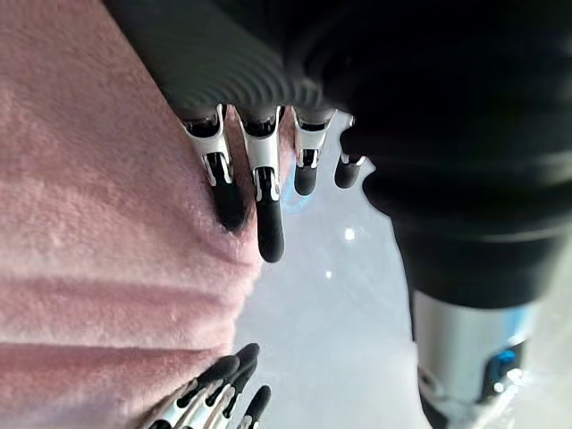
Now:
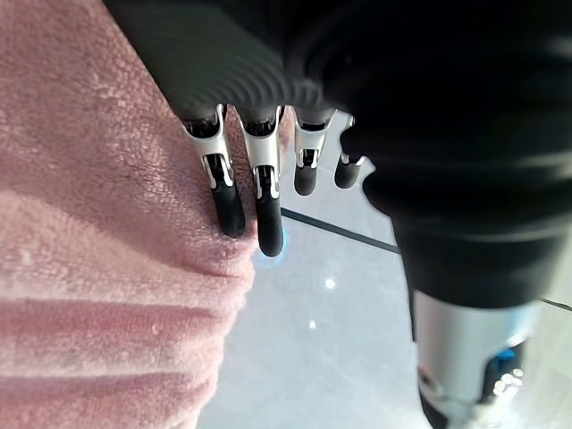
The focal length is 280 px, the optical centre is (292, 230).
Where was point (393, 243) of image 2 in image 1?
hidden
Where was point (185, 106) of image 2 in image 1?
on the gripper
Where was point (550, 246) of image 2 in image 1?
on the gripper
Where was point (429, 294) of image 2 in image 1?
on the gripper
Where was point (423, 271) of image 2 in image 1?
on the gripper
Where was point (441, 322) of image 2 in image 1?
on the gripper
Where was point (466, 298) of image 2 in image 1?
on the gripper
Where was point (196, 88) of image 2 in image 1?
on the gripper
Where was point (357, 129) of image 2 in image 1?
on the gripper
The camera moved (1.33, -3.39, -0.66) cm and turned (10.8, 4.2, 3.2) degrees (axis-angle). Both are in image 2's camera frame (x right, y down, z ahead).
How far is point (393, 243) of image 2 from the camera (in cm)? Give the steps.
Match in image 1: hidden, so can't triangulate
Depth by eye: about 35.5 cm
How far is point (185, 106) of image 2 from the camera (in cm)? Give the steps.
Match in image 1: it moves with the camera, so can't triangulate
Depth by eye: about 9.3 cm
